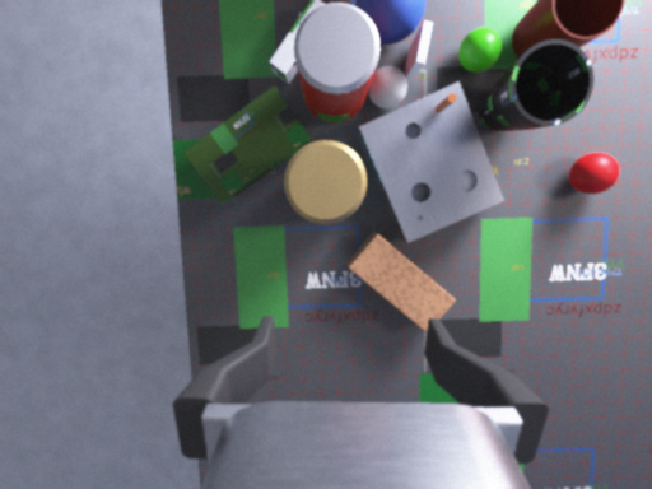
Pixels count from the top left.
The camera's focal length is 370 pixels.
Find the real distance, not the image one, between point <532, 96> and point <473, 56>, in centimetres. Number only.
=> 7
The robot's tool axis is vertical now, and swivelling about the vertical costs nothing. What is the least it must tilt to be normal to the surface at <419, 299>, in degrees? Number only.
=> 0
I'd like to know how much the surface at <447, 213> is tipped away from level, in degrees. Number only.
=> 0
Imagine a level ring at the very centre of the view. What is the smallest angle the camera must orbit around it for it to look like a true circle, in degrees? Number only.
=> 7
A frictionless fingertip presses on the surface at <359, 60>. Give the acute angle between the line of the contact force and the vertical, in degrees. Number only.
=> 0
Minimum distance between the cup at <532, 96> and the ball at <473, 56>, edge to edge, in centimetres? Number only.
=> 2
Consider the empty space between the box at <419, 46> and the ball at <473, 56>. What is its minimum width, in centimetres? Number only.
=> 4
